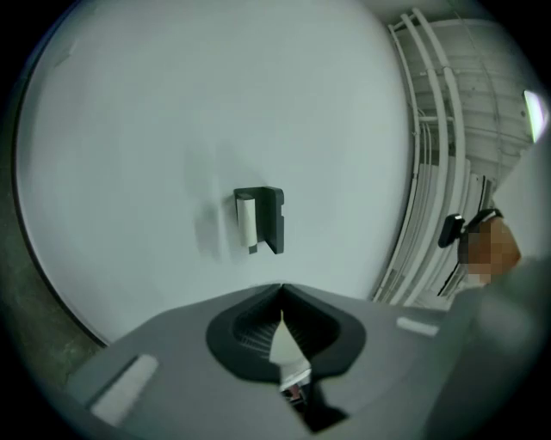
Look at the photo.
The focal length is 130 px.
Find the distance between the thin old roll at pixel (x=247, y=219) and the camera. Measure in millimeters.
263 millimeters
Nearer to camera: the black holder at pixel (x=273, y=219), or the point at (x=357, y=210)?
the black holder at pixel (x=273, y=219)
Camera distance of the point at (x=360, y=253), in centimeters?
61.1 centimeters
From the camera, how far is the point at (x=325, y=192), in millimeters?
408 millimeters
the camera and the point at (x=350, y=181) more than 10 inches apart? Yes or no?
yes
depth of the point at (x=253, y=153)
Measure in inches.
12.1 inches
